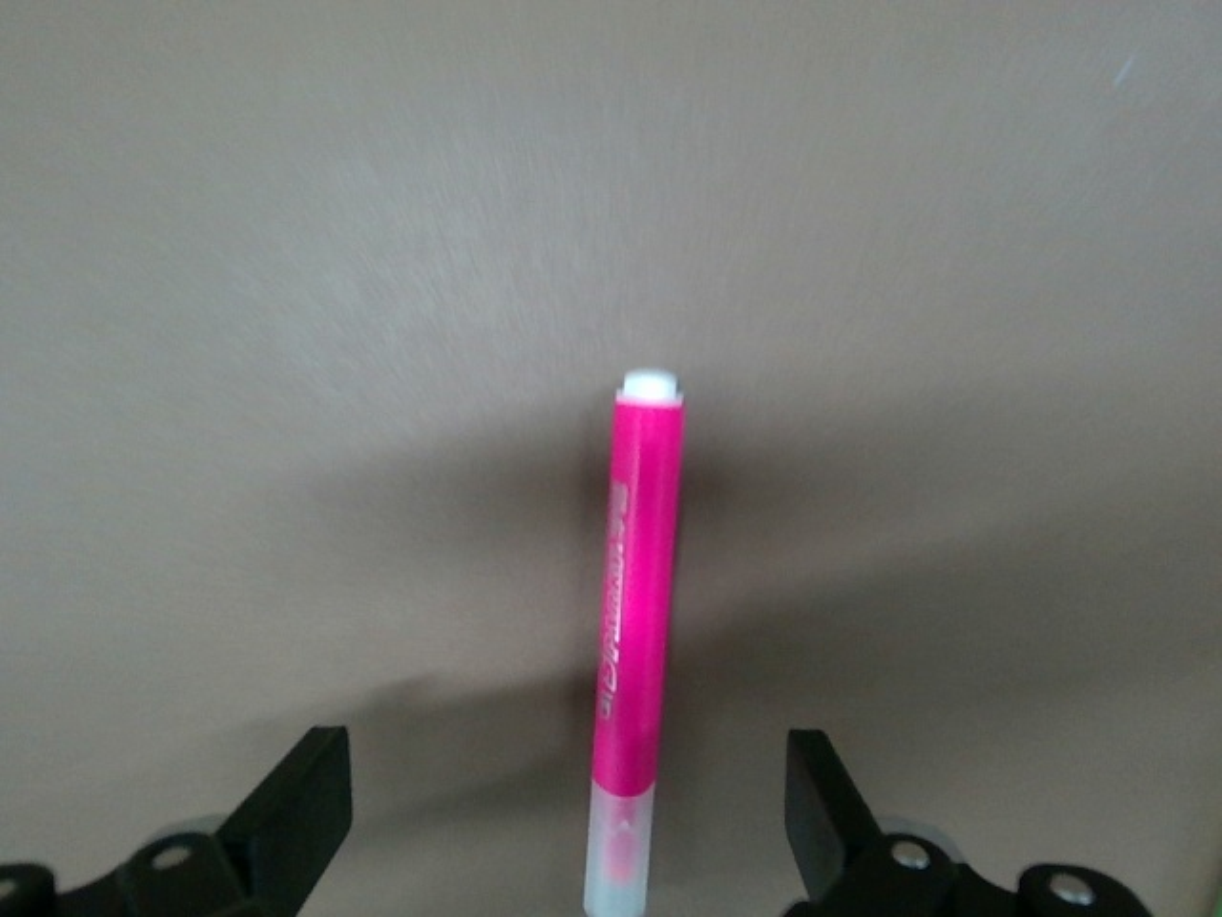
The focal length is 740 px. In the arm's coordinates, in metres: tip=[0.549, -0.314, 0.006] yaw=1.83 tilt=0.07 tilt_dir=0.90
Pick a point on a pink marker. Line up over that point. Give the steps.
Pink marker: at (646, 430)
Spot straight below the gripper: (571, 718)
Offset right in the image ≈ 0.018 m
Offset up in the image ≈ 0.071 m
Image right, in the arm's axes = (cos(yaw), sin(yaw)) = (cos(1.83), sin(1.83)) = (-0.256, 0.967)
Image up, in the arm's axes = (-sin(yaw), cos(yaw)) = (-0.967, -0.256)
Move = offset right * image right + offset up * image up = 0.018 * (-0.256, 0.967) + 0.071 * (-0.967, -0.256) = (-0.073, -0.001) m
New position = tip + move = (0.549, -0.314) + (-0.073, -0.001) = (0.476, -0.315) m
Length of the move = sqrt((-0.073)^2 + (-0.001)^2) = 0.073 m
Lined up to begin with (within 0.02 m)? 0.073 >= 0.02, so no
